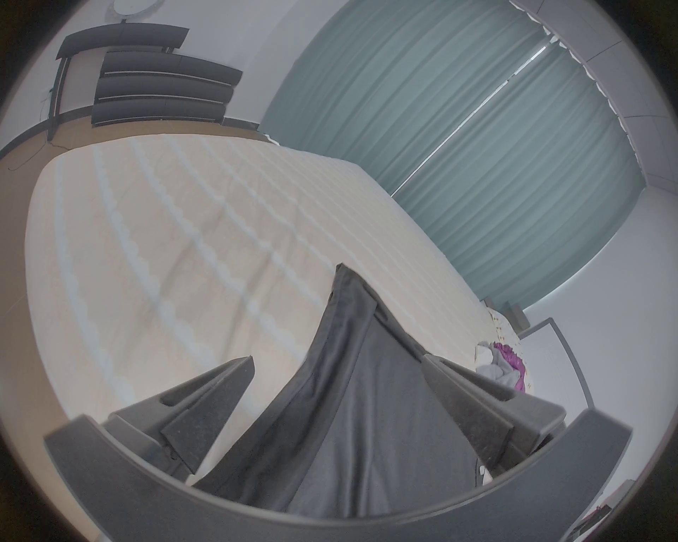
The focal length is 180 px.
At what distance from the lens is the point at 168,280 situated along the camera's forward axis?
14.4 centimetres

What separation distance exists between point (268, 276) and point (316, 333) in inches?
3.75

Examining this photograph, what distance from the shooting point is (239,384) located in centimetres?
8.1

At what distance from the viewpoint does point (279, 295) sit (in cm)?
22.2

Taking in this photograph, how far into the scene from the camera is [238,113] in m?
1.322

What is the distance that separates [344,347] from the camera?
0.226 m

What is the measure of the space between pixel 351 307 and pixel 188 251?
232 mm

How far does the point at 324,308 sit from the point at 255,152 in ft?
1.480

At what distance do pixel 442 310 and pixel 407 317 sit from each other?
24.6 centimetres

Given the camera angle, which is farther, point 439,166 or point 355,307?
point 439,166

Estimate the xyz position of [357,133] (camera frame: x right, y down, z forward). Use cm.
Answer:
(16.0, -116.6, 133.0)

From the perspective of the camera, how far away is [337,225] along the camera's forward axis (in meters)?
0.426

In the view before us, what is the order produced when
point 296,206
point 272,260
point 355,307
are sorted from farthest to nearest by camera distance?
point 296,206 > point 355,307 > point 272,260

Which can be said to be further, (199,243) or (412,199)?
(412,199)

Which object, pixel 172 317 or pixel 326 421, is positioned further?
pixel 326 421

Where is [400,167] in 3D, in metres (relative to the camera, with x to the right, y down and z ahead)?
(0.500, -0.838, 1.319)

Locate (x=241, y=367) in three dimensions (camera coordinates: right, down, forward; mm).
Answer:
(-52, 52, 84)

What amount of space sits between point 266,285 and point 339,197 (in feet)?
1.396

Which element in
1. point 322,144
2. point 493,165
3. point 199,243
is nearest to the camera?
point 199,243

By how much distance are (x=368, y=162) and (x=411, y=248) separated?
1077mm

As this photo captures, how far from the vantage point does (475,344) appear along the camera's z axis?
569 mm

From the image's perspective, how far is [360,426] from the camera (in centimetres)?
17.3

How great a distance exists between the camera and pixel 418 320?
39.6 centimetres
